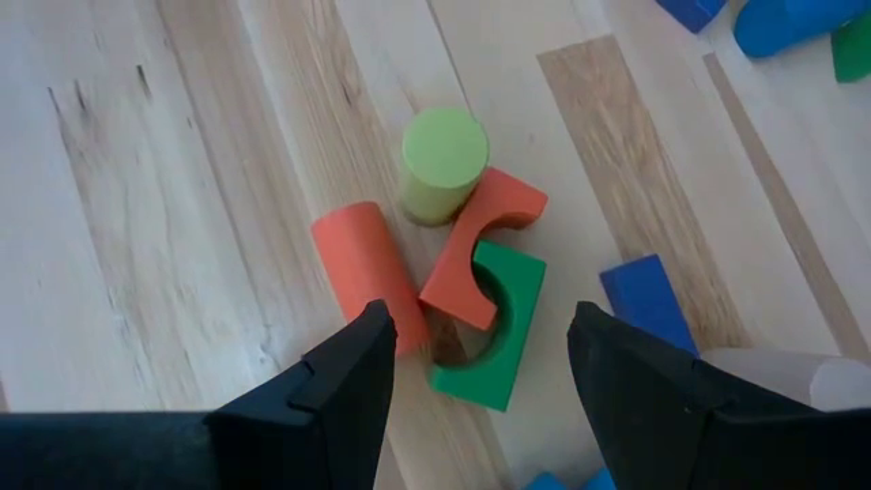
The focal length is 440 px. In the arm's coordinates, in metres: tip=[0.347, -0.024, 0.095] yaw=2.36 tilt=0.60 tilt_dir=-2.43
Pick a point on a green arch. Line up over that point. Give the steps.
Green arch: pixel (502, 327)
Spot straight below the gripper: (453, 340)
Gap right in the picture: about 0.018 m
Gap up in the picture: about 0.004 m
Picture right, in the arm's axes = (cos(yaw), sin(yaw)) = (cos(2.36), sin(2.36)) = (-0.710, 0.704)
Picture up, in the arm's axes = (-sin(yaw), cos(yaw)) = (-0.704, -0.710)
Move = gap right * picture right + gap up * picture up = 0.018 * (-0.710, 0.704) + 0.004 * (-0.704, -0.710) = (-0.016, 0.010) m
New position = tip + move = (0.347, -0.024) + (-0.016, 0.010) = (0.331, -0.014) m
Distance to move = sqrt((-0.016)^2 + 0.010^2) = 0.019 m
Lined up already (within 0.02 m)? 0.019 < 0.02, so yes
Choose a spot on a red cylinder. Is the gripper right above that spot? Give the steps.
Red cylinder: pixel (362, 266)
Spot straight below the gripper: (453, 340)
Gap right in the picture: about -0.036 m
Gap up in the picture: about 0.026 m
Picture right, in the arm's axes = (cos(yaw), sin(yaw)) = (cos(2.36), sin(2.36)) = (-0.710, 0.704)
Picture up, in the arm's axes = (-sin(yaw), cos(yaw)) = (-0.704, -0.710)
Move = gap right * picture right + gap up * picture up = -0.036 * (-0.710, 0.704) + 0.026 * (-0.704, -0.710) = (0.007, -0.044) m
New position = tip + move = (0.347, -0.024) + (0.007, -0.044) = (0.354, -0.068) m
Distance to move = sqrt(0.007^2 + (-0.044)^2) = 0.045 m
Lined up (within 0.02 m)? 0.045 >= 0.02, so no
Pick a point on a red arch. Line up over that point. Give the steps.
Red arch: pixel (457, 262)
Spot straight below the gripper: (453, 340)
Gap right in the picture: about 0.000 m
Gap up in the picture: about 0.028 m
Picture right, in the arm's axes = (cos(yaw), sin(yaw)) = (cos(2.36), sin(2.36)) = (-0.710, 0.704)
Picture up, in the arm's axes = (-sin(yaw), cos(yaw)) = (-0.704, -0.710)
Move = gap right * picture right + gap up * picture up = 0.000 * (-0.710, 0.704) + 0.028 * (-0.704, -0.710) = (-0.020, -0.020) m
New position = tip + move = (0.347, -0.024) + (-0.020, -0.020) = (0.327, -0.044) m
Distance to move = sqrt((-0.020)^2 + (-0.020)^2) = 0.028 m
Lined up already (within 0.02 m)? 0.028 >= 0.02, so no
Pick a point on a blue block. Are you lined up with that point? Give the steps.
Blue block: pixel (647, 300)
Spot straight below the gripper: (453, 340)
Gap right in the picture: about 0.086 m
Gap up in the picture: about 0.017 m
Picture right, in the arm's axes = (cos(yaw), sin(yaw)) = (cos(2.36), sin(2.36)) = (-0.710, 0.704)
Picture up, in the arm's axes = (-sin(yaw), cos(yaw)) = (-0.704, -0.710)
Move = gap right * picture right + gap up * picture up = 0.086 * (-0.710, 0.704) + 0.017 * (-0.704, -0.710) = (-0.073, 0.048) m
New position = tip + move = (0.347, -0.024) + (-0.073, 0.048) = (0.274, 0.024) m
Distance to move = sqrt((-0.073)^2 + 0.048^2) = 0.087 m
Lined up (within 0.02 m)? 0.087 >= 0.02, so no
